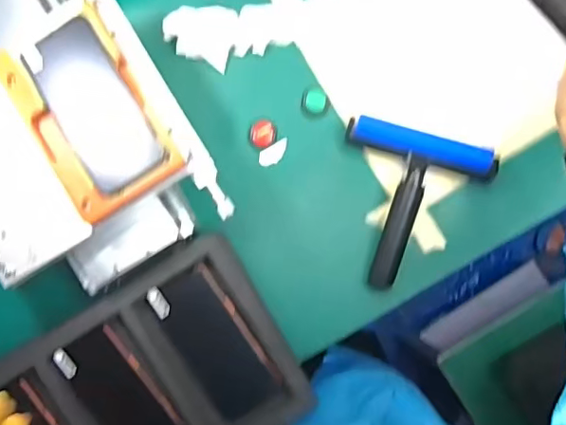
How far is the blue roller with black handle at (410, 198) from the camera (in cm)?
60.3
